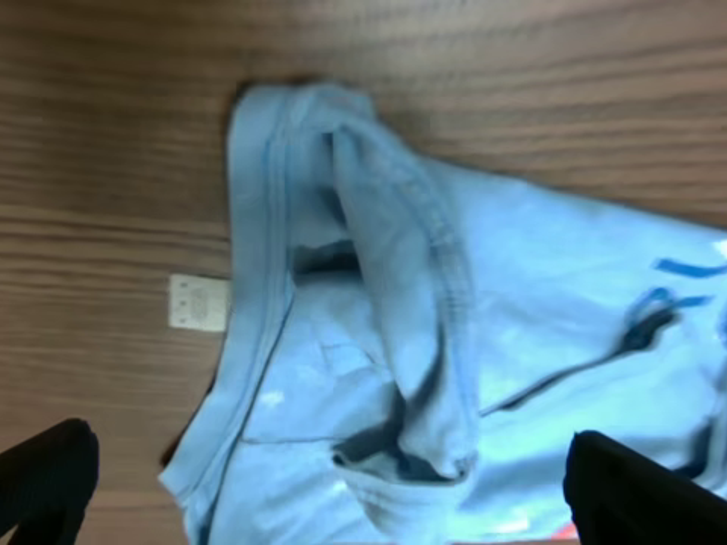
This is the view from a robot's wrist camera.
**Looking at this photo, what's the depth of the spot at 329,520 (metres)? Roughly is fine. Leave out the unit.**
0.26

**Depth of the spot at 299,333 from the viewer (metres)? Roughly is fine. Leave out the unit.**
0.21

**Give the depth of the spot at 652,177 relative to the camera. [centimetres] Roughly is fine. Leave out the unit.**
19

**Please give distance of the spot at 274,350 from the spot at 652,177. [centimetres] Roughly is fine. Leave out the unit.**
16

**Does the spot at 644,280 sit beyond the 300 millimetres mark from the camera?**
Nope

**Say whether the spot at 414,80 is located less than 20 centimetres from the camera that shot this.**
Yep

